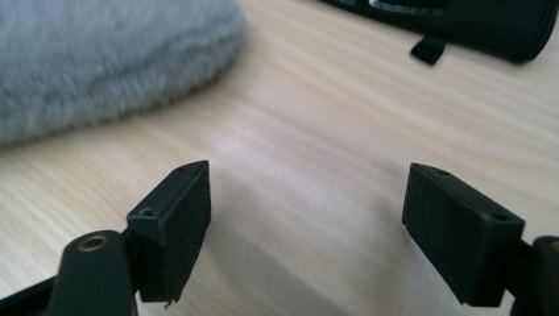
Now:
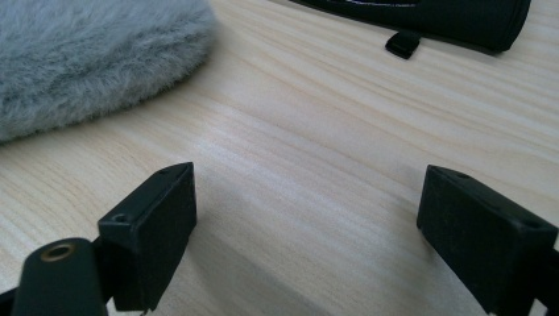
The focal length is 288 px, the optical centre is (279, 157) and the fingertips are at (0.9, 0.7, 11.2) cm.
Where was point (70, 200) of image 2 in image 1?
[103, 195]
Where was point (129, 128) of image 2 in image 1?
[159, 126]
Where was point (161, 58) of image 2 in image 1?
[196, 60]
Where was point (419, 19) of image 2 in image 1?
[446, 25]
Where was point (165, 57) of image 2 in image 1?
[199, 58]
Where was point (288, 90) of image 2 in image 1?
[312, 92]
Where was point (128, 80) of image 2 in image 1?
[163, 81]
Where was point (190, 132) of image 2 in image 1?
[217, 131]
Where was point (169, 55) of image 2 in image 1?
[203, 57]
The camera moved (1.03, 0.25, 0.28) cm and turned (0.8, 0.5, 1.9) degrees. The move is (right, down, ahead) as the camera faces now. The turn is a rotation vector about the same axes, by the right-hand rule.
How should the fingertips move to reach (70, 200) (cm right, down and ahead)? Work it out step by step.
Match in image 1: (103, 195)
Lens distortion: small
Corrected for the turn = (103, 195) rotated by (-0.8, -0.5, -1.9) degrees = (101, 205)
Disparity in x = 101 − 70 = 31 px
Pixels from centre = 101 − 279 = -178 px
Depth = (focal length × move right − pixels from centre × move ahead) ÷ disparity = (288 × 1.03 − (-178) × 0.28) ÷ 31 = (296.64 − (-49.84)) ÷ 31 = 346.48 ÷ 31 = 11.2 cm
Right of the camera = (x − centre x) × depth ÷ focal length = (70 − 279) × 11.2 ÷ 288 = -8.1 cm
Down from the camera = (y − centre y) × depth ÷ focal length = (200 − 157) × 11.2 ÷ 288 = 1.7 cm
From the fingertips = (right, down, depth) − fingertips = (-8.1, 1.7, 11.2) − (0.9, 0.7, 11.2) = (-9.0, 1.0, 0.0) cm
Would closing now pinch that exact spot? no
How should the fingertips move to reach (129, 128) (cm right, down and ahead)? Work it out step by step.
Match in image 1: (159, 126)
Lens distortion: small
Corrected for the turn = (159, 126) rotated by (-0.8, -0.5, -1.9) degrees = (155, 134)
Disparity in x = 155 − 129 = 26 px
Pixels from centre = 155 − 279 = -124 px
Depth = (focal length × move right − pixels from centre × move ahead) ÷ disparity = (288 × 1.03 − (-124) × 0.28) ÷ 26 = (296.64 − (-34.72)) ÷ 26 = 331.36 ÷ 26 = 12.7 cm
Right of the camera = (x − centre x) × depth ÷ focal length = (129 − 279) × 12.7 ÷ 288 = -6.6 cm
Down from the camera = (y − centre y) × depth ÷ focal length = (128 − 157) × 12.7 ÷ 288 = -1.3 cm
From the fingertips = (right, down, depth) − fingertips = (-6.6, -1.3, 12.7) − (0.9, 0.7, 11.2) = (-7.5, -2.0, 1.5) cm
Would closing now pinch that exact spot? no
